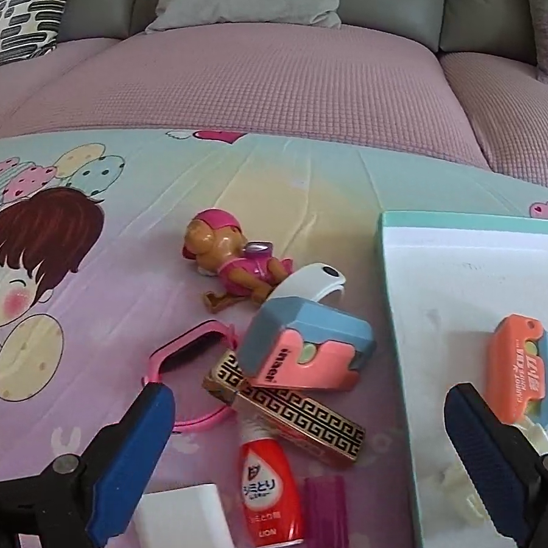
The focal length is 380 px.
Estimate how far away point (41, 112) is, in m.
0.412
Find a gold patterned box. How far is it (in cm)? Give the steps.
Position in the image: (300, 418)
Edges: (274, 429), (296, 391)
Span in pixels = √((296 - 274)² + (429 - 391)²) = 44 px
Actual span ≈ 2.0 cm
Depth = focal length · actual span / span in pixels = 380 · 2.0 / 44 = 17.3 cm
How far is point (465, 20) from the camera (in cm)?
64.1
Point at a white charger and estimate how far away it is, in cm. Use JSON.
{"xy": [181, 525], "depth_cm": 12.9}
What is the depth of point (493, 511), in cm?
7.1
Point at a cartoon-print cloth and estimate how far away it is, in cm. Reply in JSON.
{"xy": [56, 256], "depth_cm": 23.5}
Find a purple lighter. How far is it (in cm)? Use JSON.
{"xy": [327, 531], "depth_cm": 14.5}
